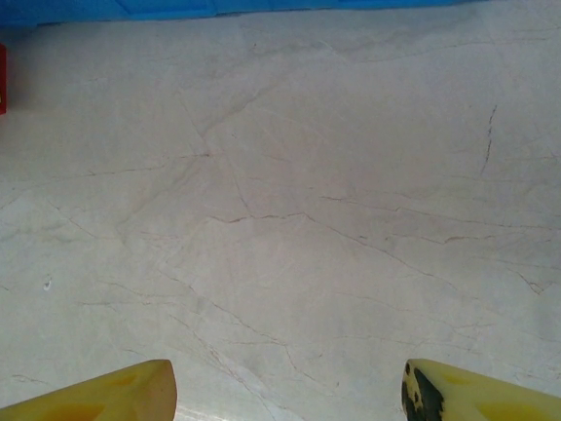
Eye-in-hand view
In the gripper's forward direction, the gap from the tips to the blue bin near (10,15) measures 26.8 cm.
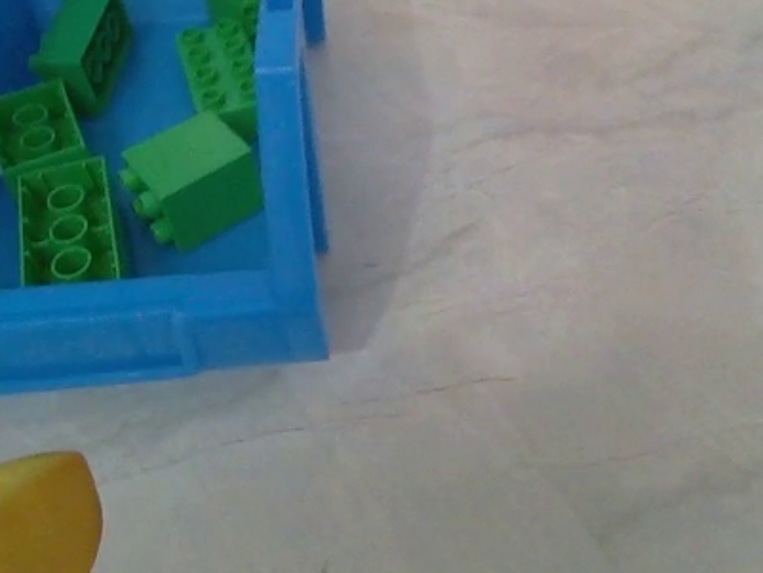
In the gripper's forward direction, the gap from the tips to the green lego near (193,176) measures 18.0 cm.
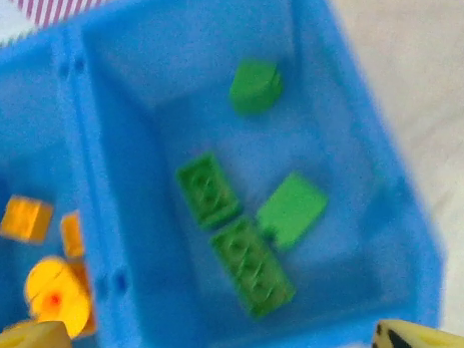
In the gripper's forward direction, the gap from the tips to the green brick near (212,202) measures 19.2 cm.
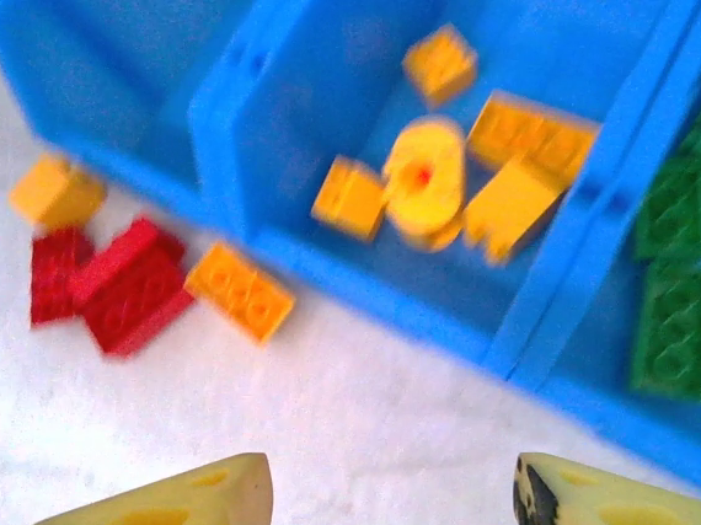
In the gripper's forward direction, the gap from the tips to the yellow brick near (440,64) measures 25.3 cm.
